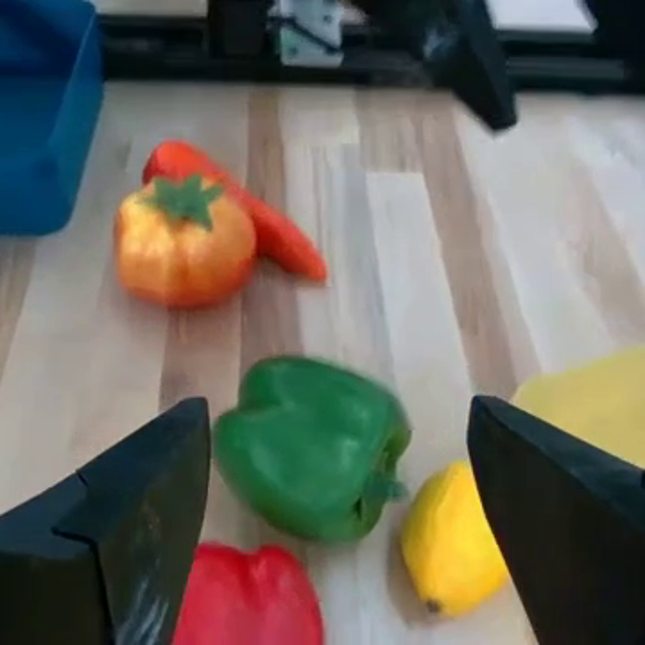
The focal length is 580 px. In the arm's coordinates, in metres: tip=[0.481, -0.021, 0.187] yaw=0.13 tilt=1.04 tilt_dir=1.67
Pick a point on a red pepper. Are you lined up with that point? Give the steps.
Red pepper: at (249, 593)
Spot straight below the gripper: (301, 598)
Offset right in the picture: about -0.018 m
Offset up in the picture: about 0.000 m
Picture right, in the arm's axes = (cos(yaw), sin(yaw)) = (cos(0.13), sin(0.13)) = (0.992, 0.130)
Picture up, in the arm's axes = (-sin(yaw), cos(yaw)) = (-0.130, 0.992)
Move = offset right * picture right + offset up * picture up = -0.018 * (0.992, 0.130) + 0.000 * (-0.130, 0.992) = (-0.018, -0.002) m
Goal = tip + move = (0.481, -0.021) + (-0.018, -0.002) = (0.463, -0.023) m
Distance to move = sqrt((-0.018)^2 + (-0.002)^2) = 0.018 m
Lined up (within 0.02 m)? 0.018 < 0.02, so yes
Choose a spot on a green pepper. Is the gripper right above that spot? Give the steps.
Green pepper: at (312, 432)
Spot straight below the gripper: (301, 598)
Offset right in the picture: about 0.005 m
Offset up in the picture: about 0.061 m
Picture right, in the arm's axes = (cos(yaw), sin(yaw)) = (cos(0.13), sin(0.13)) = (0.992, 0.130)
Picture up, in the arm's axes = (-sin(yaw), cos(yaw)) = (-0.130, 0.992)
Move = offset right * picture right + offset up * picture up = 0.005 * (0.992, 0.130) + 0.061 * (-0.130, 0.992) = (-0.003, 0.061) m
Goal = tip + move = (0.481, -0.021) + (-0.003, 0.061) = (0.478, 0.040) m
Distance to move = sqrt((-0.003)^2 + 0.061^2) = 0.061 m
Lined up (within 0.02 m)? 0.061 >= 0.02, so no
